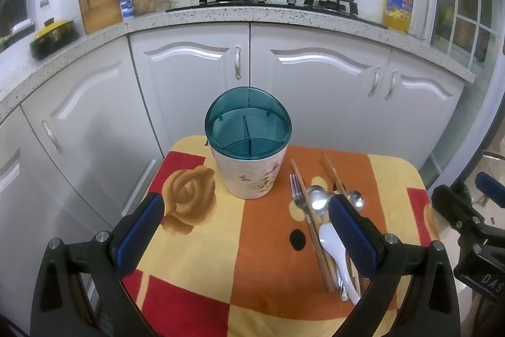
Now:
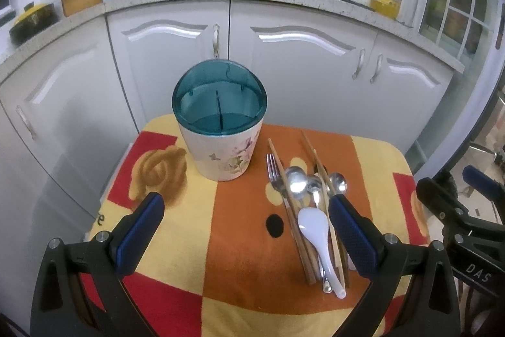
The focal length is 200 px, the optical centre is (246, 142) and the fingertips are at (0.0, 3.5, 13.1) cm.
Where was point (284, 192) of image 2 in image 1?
[306, 209]
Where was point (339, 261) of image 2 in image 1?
[355, 271]
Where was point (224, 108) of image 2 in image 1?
[252, 133]
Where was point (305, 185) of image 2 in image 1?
[325, 202]
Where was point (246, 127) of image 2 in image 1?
[274, 152]
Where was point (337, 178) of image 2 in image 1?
[354, 195]
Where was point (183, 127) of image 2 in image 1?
[216, 151]
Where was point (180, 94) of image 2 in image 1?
[211, 120]
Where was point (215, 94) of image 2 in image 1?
[243, 119]
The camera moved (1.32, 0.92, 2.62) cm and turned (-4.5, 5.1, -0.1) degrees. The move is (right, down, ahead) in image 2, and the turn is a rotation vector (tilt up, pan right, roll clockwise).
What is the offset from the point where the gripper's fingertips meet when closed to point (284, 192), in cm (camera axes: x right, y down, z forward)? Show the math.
In image 1: (306, 209)
Lens distortion: small
Corrected for the turn = (306, 209) rotated by (4.5, -5.1, 0.1) degrees = (286, 191)
Disparity in x = 286 - 284 = 2 px, too small to triangulate
Depth by eye ≈ 28.9 cm
Right of the camera ≈ 5.7 cm
Down from the camera ≈ 7.5 cm
From the fingertips = (right, down, depth) - fingertips = (5.7, 7.5, 28.9) - (0.0, 3.5, 13.1) = (5.7, 4.0, 15.8) cm
Between the fingers? no
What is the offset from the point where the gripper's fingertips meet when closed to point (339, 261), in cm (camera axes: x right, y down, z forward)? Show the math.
In image 1: (355, 271)
Lens distortion: too large to triangulate
Depth by eye ≈ 21.1 cm
Right of the camera ≈ 12.6 cm
Down from the camera ≈ 15.9 cm
From the fingertips = (right, down, depth) - fingertips = (12.6, 15.9, 21.1) - (0.0, 3.5, 13.1) = (12.6, 12.4, 8.0) cm
Between the fingers? no
